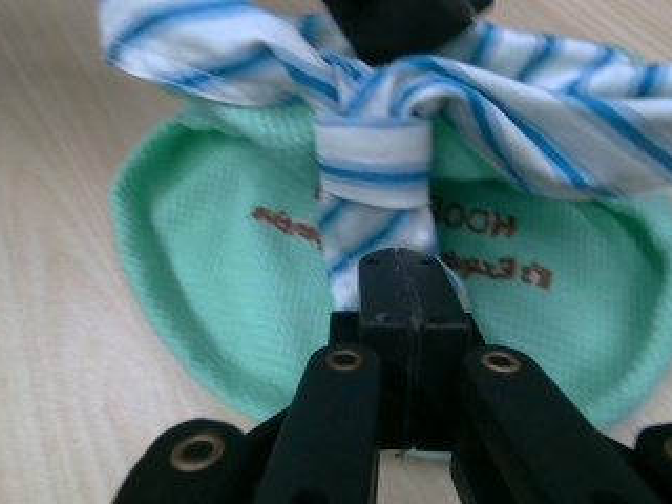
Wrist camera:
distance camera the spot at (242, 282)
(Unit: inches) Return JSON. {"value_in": 6}
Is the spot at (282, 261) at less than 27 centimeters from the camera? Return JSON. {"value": true}
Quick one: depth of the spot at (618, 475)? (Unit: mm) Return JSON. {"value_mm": 46}
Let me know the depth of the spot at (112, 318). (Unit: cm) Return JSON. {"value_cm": 15}
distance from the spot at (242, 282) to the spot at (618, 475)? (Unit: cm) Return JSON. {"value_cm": 12}
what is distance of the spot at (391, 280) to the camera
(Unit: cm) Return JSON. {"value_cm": 9}
